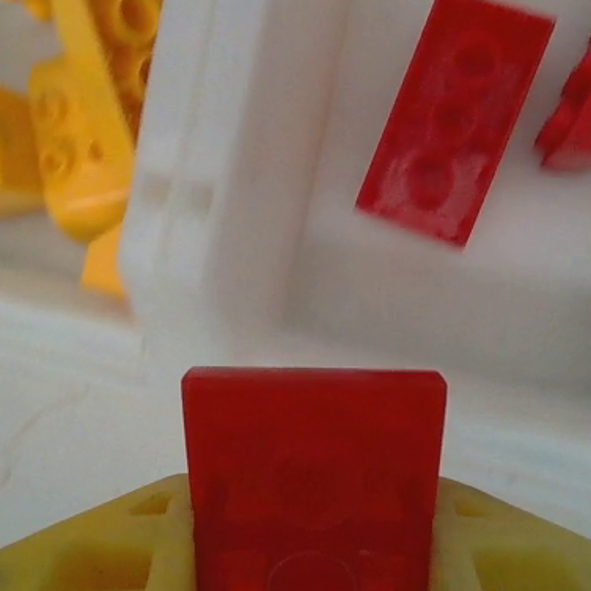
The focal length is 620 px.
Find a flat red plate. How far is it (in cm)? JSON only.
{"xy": [453, 117], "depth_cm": 16.0}
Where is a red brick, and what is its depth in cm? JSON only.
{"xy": [312, 464], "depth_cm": 7.7}
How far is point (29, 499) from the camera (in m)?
0.218
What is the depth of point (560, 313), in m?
0.180
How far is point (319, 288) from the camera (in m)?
0.193
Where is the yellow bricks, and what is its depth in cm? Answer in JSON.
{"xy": [43, 120], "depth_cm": 18.5}
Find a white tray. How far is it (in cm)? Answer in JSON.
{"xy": [217, 150], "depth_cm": 12.0}
